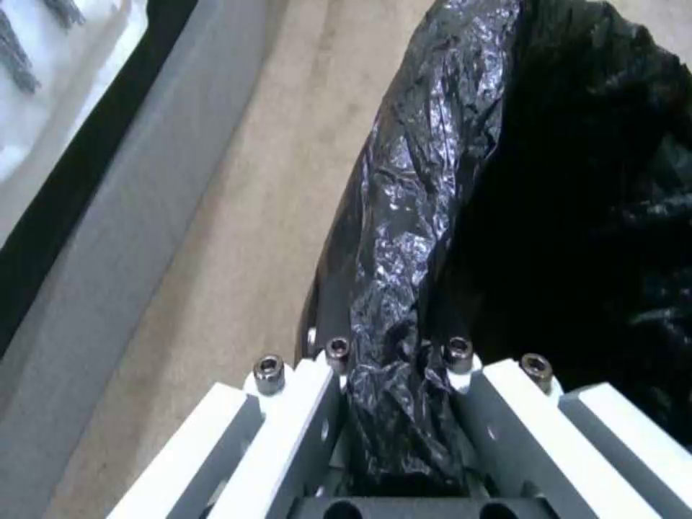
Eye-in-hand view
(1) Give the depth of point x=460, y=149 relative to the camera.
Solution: 11.3 centimetres.
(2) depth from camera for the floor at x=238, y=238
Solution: 63.0 centimetres.
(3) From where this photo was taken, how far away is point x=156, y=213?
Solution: 55.3 centimetres.
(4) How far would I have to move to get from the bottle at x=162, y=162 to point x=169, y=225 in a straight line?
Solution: Bottle not found.
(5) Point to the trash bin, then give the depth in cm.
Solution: x=432, y=253, 10.2 centimetres
